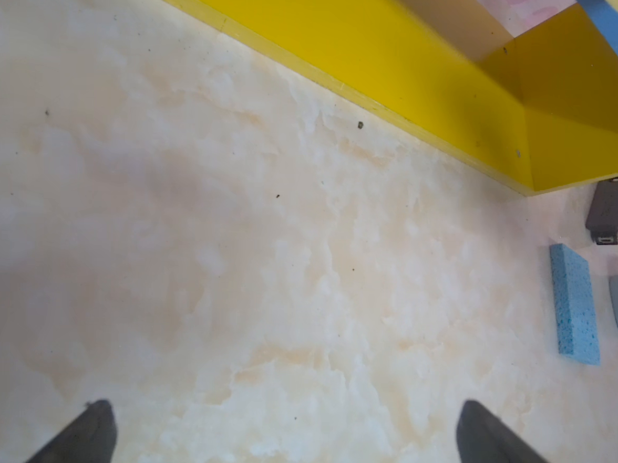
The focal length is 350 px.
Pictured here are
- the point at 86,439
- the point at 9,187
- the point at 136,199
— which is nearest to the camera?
the point at 86,439

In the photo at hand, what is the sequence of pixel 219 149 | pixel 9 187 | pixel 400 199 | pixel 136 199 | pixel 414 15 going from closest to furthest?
pixel 9 187
pixel 136 199
pixel 219 149
pixel 400 199
pixel 414 15

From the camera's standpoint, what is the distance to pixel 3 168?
0.13 meters

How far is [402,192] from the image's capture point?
292 millimetres

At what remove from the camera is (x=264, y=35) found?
21.4 centimetres

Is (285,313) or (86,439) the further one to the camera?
(285,313)

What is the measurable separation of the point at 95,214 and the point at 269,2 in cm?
16.3

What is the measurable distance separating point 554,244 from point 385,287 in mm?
310

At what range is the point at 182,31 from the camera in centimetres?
19.2

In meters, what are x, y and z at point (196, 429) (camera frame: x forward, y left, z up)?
(0.165, 0.053, -0.086)

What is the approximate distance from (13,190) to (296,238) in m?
0.14

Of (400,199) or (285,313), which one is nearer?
(285,313)

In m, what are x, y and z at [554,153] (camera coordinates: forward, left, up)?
(0.415, -0.274, 0.083)

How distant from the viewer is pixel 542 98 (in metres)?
0.43

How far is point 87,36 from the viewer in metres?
0.16

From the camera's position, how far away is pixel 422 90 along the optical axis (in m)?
0.31

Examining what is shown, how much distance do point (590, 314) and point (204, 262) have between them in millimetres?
485

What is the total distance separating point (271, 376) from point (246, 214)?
84 millimetres

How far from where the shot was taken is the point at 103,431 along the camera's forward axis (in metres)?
0.09

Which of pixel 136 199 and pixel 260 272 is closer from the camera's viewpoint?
pixel 136 199

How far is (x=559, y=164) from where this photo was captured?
0.41 m

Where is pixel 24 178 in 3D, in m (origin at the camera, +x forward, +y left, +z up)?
(0.137, 0.118, 0.021)

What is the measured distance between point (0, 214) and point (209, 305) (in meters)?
0.10
